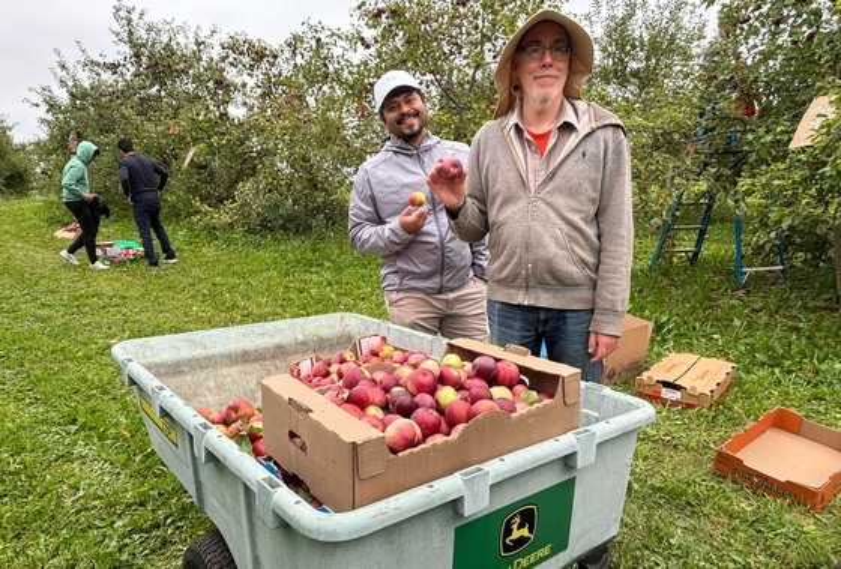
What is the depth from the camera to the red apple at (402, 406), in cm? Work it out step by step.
Edges: (405, 391), (405, 417)
Real span parallel to the image plane ~ 7.9 cm
Span in pixels = 417 - 391 = 26 px
Focal length ~ 590 px
Distance = focal length * real span / span in pixels = 590 * 7.9 / 26 = 179.3 cm
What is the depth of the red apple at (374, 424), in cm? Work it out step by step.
Edges: (363, 416), (385, 428)
Real span parallel to the image plane ~ 7.2 cm
Span in pixels = sqrt((385 - 363)**2 + (428 - 416)**2) = 25 px
Distance = focal length * real span / span in pixels = 590 * 7.2 / 25 = 169.9 cm
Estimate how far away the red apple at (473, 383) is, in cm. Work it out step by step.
Edges: (461, 386), (487, 384)
Real span parallel to the image plane ~ 8.3 cm
Span in pixels = sqrt((487 - 461)**2 + (386 - 384)**2) = 26 px
Distance = focal length * real span / span in pixels = 590 * 8.3 / 26 = 188.3 cm
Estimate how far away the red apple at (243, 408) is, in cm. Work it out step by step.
Edges: (226, 409), (256, 409)
Real span parallel to the image plane ~ 11.8 cm
Span in pixels = 256 - 226 = 30 px
Distance = focal length * real span / span in pixels = 590 * 11.8 / 30 = 232.1 cm
